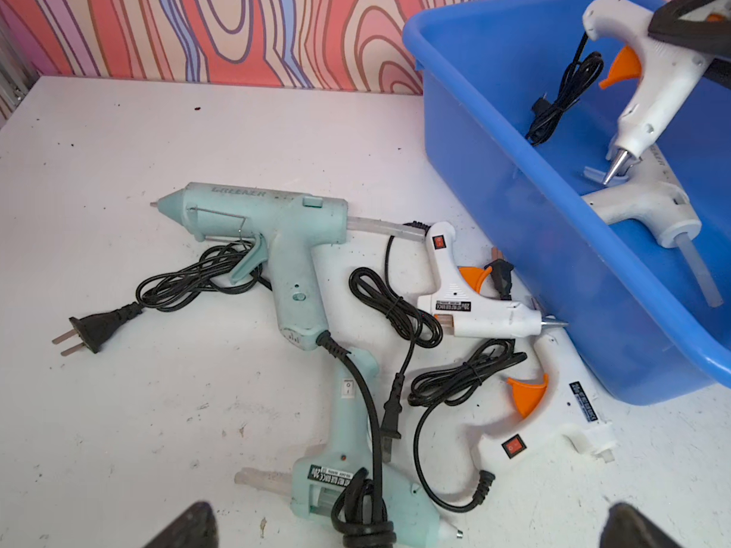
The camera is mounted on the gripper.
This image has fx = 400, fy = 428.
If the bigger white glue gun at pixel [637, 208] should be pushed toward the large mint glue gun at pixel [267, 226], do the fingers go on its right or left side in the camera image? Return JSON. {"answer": "right"}
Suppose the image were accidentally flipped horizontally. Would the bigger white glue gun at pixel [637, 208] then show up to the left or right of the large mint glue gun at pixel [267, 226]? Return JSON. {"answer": "left"}
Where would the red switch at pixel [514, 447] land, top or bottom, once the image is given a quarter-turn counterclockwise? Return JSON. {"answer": "top"}
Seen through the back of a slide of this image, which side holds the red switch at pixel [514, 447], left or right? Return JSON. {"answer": "left"}
